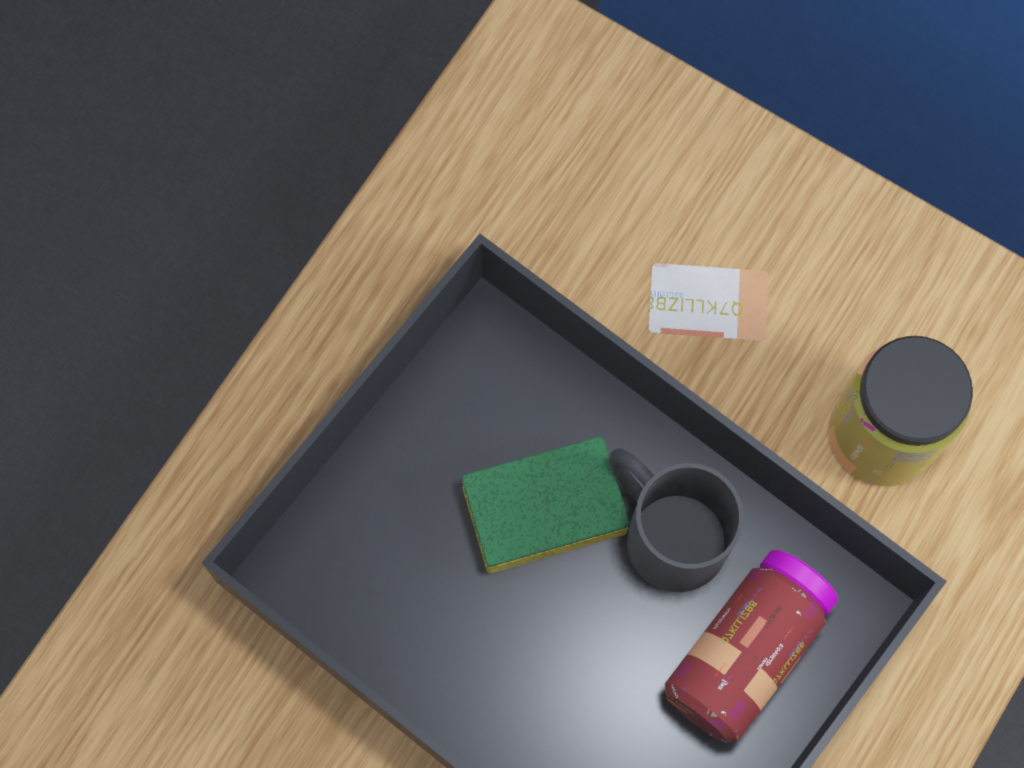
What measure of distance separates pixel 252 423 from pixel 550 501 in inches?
8.92

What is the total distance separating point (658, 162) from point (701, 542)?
0.964 ft

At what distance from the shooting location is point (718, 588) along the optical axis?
1.365 m

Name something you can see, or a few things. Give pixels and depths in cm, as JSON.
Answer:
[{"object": "mug", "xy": [679, 521], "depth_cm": 137.3}]

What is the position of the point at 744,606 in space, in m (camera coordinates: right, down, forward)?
(0.157, 0.150, 1.306)

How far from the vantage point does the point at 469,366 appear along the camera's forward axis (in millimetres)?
1409

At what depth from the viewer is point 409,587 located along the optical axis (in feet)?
4.474

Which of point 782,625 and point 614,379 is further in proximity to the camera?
point 614,379

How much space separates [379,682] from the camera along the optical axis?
1.345 meters

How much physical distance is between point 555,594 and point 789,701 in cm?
17.9

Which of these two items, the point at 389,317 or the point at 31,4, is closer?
the point at 389,317

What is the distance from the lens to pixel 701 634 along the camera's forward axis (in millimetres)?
1356

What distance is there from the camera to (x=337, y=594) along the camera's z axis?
136.2 centimetres

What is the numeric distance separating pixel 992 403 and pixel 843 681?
0.234 meters

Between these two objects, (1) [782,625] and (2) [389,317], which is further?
(2) [389,317]

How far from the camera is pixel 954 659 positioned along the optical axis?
4.448 feet

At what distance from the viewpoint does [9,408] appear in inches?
82.38

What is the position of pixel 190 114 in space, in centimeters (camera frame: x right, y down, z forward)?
(-36.4, -30.5, 218.9)
